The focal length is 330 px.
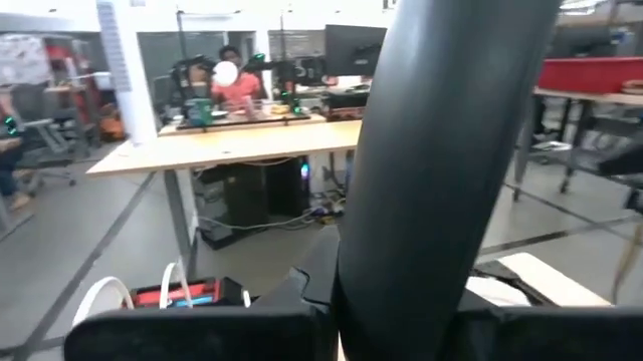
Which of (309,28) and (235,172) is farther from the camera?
(309,28)

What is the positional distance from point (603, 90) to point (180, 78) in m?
3.004

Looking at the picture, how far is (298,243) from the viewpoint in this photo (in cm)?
237.0

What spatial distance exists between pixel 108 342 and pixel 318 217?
267.1 centimetres

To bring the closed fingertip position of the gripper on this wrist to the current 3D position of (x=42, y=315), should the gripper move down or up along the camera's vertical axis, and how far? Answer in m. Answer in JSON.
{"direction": "down", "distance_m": 0.700}

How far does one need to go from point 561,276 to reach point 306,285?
0.744 meters

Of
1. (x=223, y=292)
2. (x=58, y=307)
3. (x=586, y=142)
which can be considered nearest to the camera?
(x=223, y=292)

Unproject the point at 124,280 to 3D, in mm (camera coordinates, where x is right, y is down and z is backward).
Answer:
(-1253, 605, -2019)

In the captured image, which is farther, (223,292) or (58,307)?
(58,307)

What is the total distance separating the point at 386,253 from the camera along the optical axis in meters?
0.062

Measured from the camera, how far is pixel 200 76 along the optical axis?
2.528m

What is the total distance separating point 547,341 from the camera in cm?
3.6

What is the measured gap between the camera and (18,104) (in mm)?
3241

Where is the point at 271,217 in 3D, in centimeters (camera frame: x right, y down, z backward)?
(-43.0, 27.3, -266.6)

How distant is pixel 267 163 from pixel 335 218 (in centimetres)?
71.5

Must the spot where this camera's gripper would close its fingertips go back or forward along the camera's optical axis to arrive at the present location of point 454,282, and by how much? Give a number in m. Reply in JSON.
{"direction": "back", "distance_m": 0.052}

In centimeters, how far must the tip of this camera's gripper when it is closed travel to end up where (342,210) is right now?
262.9

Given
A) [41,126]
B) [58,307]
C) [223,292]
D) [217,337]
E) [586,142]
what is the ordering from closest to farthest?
[217,337] < [223,292] < [58,307] < [586,142] < [41,126]

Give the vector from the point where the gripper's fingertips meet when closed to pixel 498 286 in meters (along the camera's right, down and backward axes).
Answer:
(0.289, 0.157, -0.445)

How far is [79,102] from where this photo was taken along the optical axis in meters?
4.695

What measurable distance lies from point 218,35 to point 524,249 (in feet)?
10.465

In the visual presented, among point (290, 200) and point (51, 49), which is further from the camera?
point (51, 49)

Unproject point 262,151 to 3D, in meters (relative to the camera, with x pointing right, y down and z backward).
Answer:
(-0.346, -0.179, -1.828)

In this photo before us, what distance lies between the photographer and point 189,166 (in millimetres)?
1687

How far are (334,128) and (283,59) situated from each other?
1009mm

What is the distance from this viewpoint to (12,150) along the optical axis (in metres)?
2.727

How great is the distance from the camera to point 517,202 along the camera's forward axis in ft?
9.604
